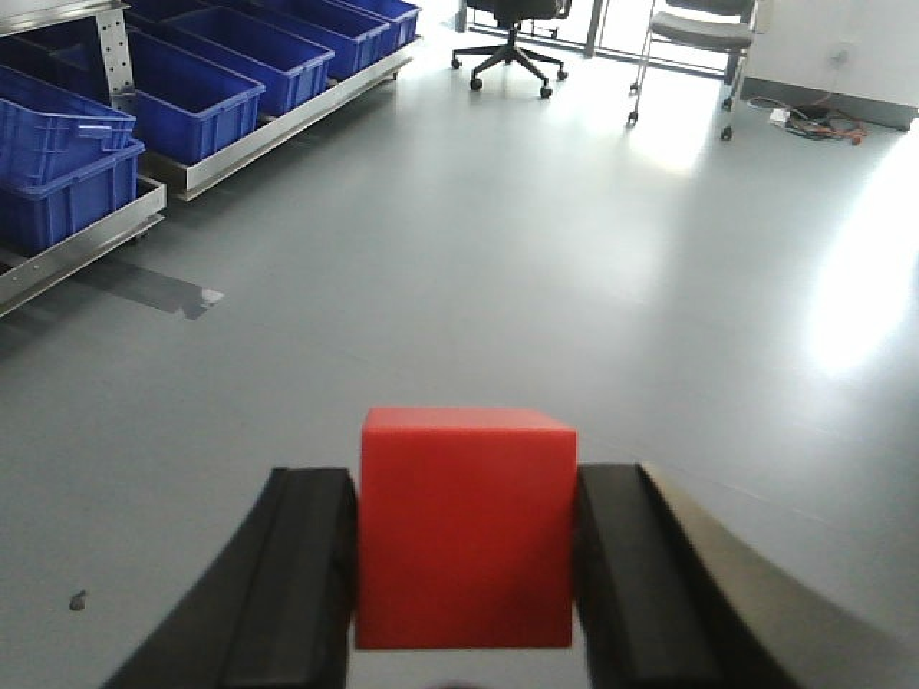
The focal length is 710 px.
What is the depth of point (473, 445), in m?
0.106
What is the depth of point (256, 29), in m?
2.555
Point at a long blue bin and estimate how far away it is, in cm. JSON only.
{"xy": [39, 216], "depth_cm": 151.1}
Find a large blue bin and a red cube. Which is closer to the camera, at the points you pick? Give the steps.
Large blue bin: pixel (266, 46), depth ≈ 256.7 cm
Red cube: pixel (467, 488), depth ≈ 10.6 cm
Depths: 10.6 < 256.7
Answer: red cube
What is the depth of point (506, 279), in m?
2.103
